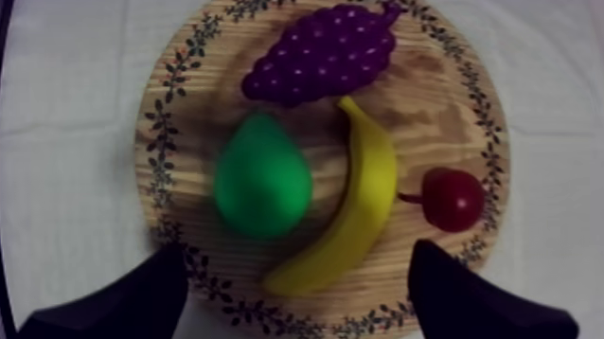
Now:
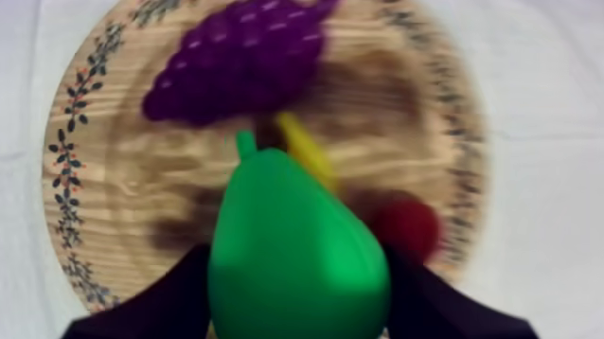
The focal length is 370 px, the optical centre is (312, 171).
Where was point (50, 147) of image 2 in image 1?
[146, 114]
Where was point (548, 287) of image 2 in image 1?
[558, 259]
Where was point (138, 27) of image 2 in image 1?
[233, 21]
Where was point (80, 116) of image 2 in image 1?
[179, 90]
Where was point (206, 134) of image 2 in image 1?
[295, 113]
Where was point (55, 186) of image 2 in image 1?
[149, 150]
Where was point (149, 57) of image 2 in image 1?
[243, 46]
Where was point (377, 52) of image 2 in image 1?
[423, 58]
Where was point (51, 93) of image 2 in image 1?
[147, 68]
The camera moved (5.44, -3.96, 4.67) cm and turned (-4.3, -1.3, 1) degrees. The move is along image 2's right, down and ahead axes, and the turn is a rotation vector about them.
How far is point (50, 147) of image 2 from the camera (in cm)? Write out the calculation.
Match in image 1: (146, 114)
Lens distortion: too large to triangulate
Estimated depth ≈ 19.1 cm
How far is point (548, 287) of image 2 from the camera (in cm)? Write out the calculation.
Match in image 1: (558, 259)
Lens distortion: too large to triangulate
Estimated depth ≈ 26.5 cm
